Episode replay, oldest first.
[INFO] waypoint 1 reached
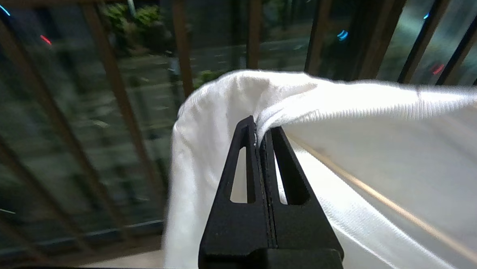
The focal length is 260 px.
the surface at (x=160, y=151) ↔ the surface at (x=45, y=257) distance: 61.3 cm
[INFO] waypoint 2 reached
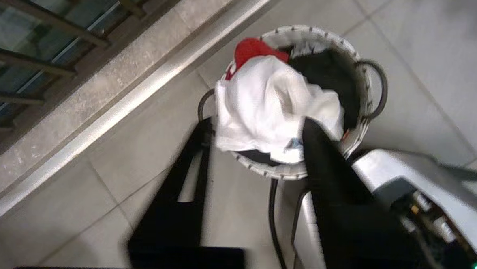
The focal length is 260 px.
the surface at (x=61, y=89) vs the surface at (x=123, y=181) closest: the surface at (x=61, y=89)
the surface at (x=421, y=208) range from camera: 73.7 cm
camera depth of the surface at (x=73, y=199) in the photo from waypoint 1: 72.5 cm
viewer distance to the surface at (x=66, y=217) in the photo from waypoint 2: 116.1 cm
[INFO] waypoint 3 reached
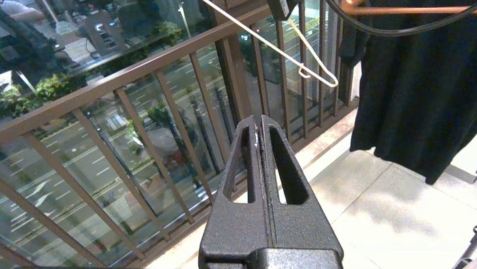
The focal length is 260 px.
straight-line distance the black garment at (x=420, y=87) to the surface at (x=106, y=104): 97.2 cm
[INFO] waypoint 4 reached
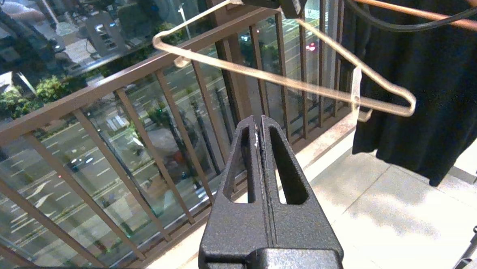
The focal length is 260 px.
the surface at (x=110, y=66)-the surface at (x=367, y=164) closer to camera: the surface at (x=110, y=66)
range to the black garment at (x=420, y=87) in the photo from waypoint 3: 83.4 cm
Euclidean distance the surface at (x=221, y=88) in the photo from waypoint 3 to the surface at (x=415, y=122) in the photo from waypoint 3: 70.1 cm
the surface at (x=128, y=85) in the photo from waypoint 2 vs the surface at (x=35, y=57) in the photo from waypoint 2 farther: the surface at (x=128, y=85) in the photo from waypoint 2
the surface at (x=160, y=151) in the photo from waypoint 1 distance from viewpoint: 67.8 cm
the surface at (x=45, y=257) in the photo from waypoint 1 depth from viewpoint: 87.0 cm
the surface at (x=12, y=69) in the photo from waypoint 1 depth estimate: 47.1 cm
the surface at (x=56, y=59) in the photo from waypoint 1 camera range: 48.3 cm
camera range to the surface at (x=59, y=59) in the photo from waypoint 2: 70.3 cm
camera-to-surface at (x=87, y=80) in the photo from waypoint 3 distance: 74.9 cm
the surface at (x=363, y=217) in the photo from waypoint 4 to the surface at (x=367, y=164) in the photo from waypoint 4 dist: 35.3 cm
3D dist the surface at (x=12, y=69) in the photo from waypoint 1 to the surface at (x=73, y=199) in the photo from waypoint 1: 39.6 cm
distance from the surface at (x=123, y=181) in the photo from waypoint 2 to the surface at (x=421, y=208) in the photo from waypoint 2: 107.0 cm
